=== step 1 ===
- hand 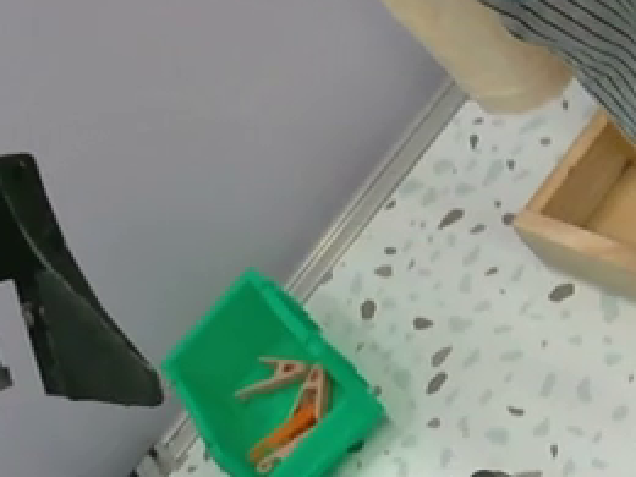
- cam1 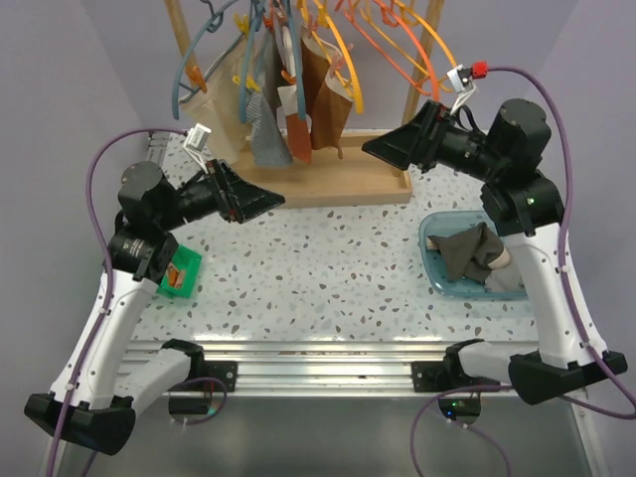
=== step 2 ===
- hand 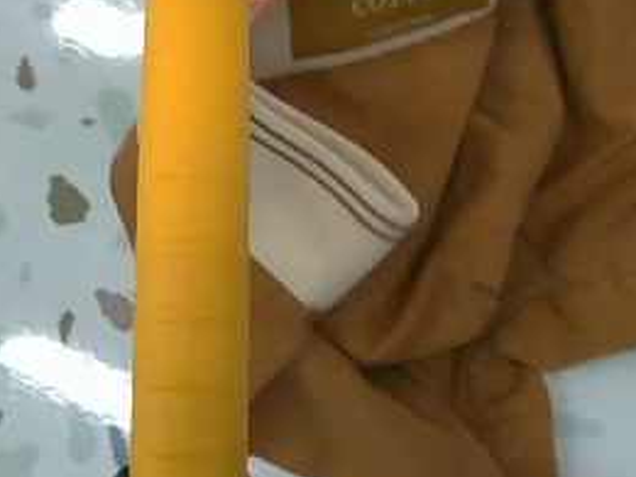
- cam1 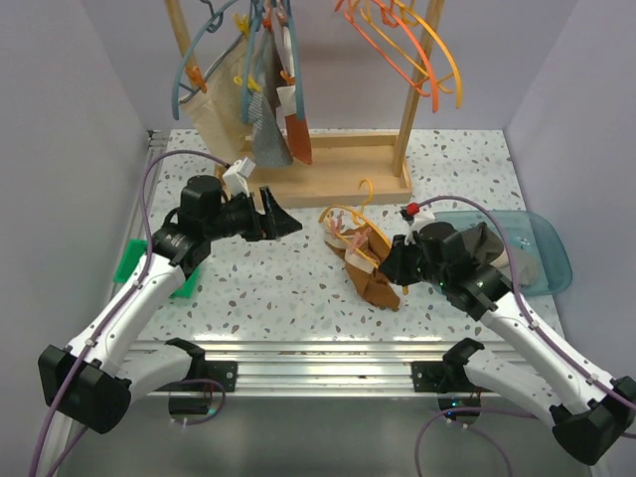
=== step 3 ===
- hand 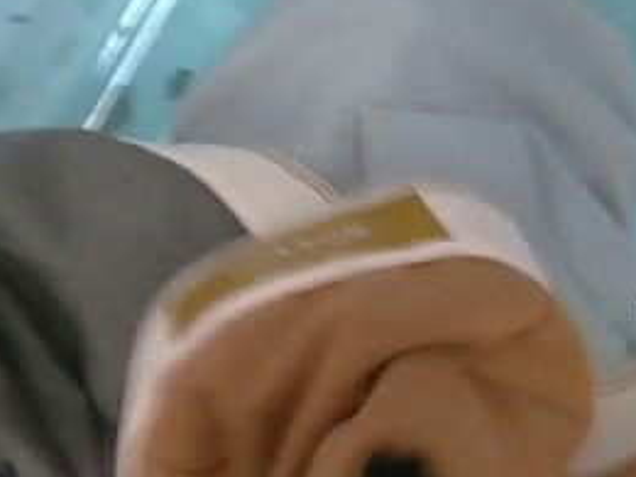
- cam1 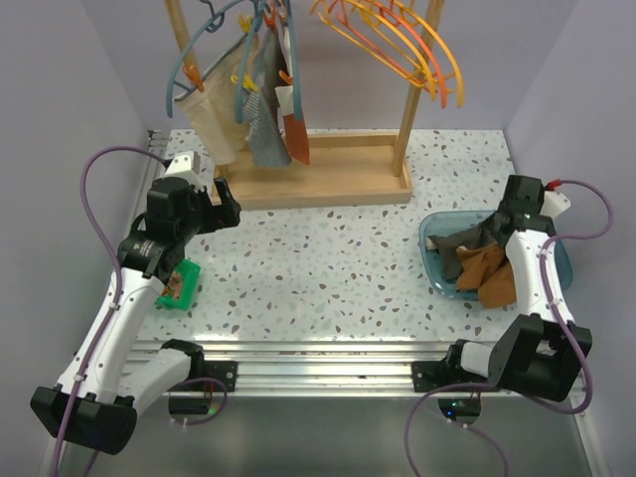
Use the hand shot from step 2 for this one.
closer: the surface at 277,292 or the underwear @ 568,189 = the surface at 277,292
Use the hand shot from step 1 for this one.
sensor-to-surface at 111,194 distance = 84.9cm
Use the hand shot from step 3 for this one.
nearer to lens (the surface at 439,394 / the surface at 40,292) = the surface at 439,394
